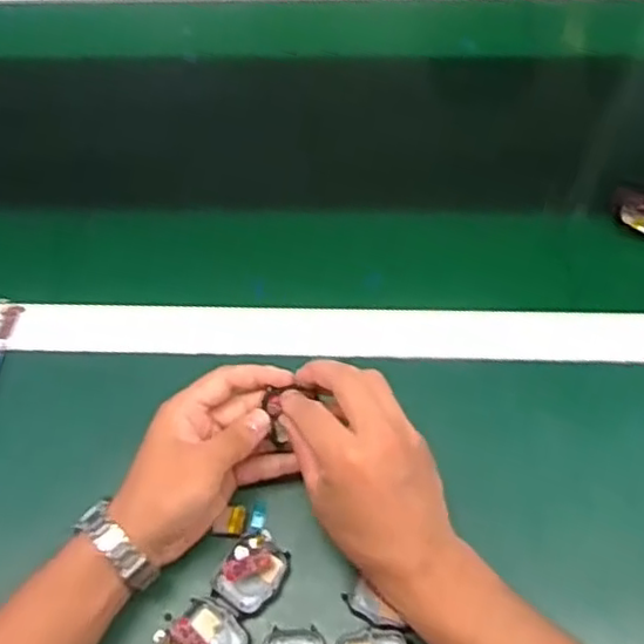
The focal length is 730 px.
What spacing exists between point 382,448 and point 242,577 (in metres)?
0.134

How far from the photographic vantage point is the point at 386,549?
399 millimetres

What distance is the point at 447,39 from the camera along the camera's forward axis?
798 mm

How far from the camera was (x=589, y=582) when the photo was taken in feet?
1.645

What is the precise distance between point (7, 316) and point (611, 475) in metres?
0.468

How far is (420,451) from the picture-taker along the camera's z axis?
1.374 ft

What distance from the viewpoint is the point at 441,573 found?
40.4 cm

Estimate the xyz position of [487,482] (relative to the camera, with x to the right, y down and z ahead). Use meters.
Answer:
(0.122, 0.118, 0.541)

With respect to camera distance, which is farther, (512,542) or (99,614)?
(512,542)

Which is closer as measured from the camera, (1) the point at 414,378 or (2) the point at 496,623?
(2) the point at 496,623

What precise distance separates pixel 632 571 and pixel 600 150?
60.1cm

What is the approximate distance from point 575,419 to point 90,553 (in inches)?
13.52

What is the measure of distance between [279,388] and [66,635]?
184 mm

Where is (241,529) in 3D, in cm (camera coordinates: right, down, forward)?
(-5.2, 13.4, 47.6)

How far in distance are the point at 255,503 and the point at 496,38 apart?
571 mm

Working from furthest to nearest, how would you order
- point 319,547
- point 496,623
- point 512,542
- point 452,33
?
point 452,33, point 512,542, point 319,547, point 496,623

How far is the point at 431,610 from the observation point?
397mm

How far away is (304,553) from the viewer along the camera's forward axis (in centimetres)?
47.3

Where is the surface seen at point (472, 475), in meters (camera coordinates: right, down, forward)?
(0.111, 0.113, 0.544)

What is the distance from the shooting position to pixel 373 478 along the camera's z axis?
1.297ft

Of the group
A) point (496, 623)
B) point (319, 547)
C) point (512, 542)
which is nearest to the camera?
point (496, 623)

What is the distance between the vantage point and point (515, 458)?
1.779ft

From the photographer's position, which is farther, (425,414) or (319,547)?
(425,414)
